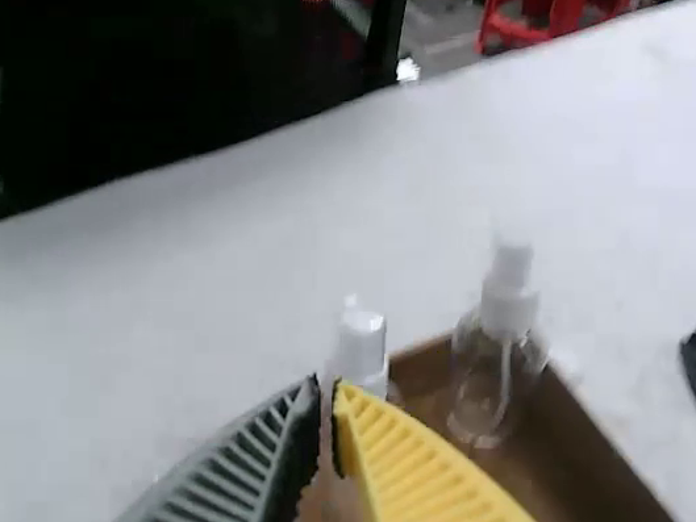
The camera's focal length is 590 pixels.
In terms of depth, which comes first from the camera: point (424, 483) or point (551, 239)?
Point (424, 483) is nearer.
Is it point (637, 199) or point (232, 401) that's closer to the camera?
Should be point (232, 401).
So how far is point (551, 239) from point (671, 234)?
Looks like 3 inches.
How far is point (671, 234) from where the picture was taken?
16 inches.
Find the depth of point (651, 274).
It's about 15 inches away.
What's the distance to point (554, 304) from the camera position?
Depth: 15 inches.
